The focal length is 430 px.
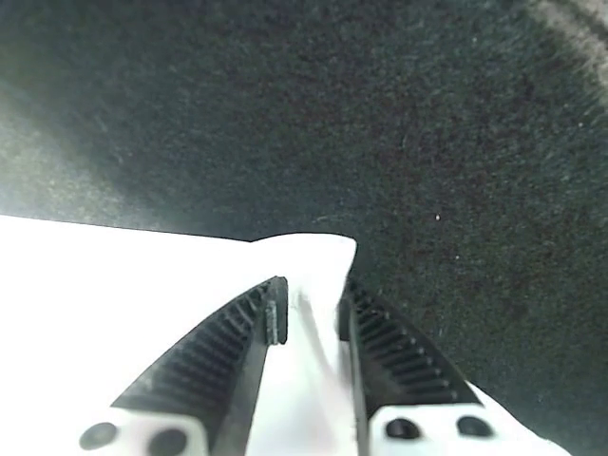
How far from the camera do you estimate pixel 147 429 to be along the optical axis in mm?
74

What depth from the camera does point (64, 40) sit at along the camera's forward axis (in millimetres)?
109

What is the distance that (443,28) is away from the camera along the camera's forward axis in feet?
0.347

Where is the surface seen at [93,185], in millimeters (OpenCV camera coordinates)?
(-57, -10, 121)

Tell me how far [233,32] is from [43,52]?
0.161 ft

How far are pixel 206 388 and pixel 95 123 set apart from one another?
0.075 meters

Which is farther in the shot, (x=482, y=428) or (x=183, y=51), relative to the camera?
(x=183, y=51)

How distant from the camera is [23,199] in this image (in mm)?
123

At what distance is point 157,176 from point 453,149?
3.18 inches

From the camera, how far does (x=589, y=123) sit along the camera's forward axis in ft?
0.370

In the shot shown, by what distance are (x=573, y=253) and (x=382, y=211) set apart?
5.7 cm

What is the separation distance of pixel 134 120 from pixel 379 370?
0.087 m

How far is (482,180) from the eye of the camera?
11.8cm

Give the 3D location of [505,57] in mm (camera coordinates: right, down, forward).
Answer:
(51, -41, 108)

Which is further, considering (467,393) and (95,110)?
(95,110)

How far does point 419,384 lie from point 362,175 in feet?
0.182

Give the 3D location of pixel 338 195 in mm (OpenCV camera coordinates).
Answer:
(11, -8, 120)

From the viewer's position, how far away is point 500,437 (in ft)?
0.238

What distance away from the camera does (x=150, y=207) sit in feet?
0.402

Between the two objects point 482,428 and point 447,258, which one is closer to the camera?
point 482,428

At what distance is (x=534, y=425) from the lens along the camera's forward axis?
0.484ft
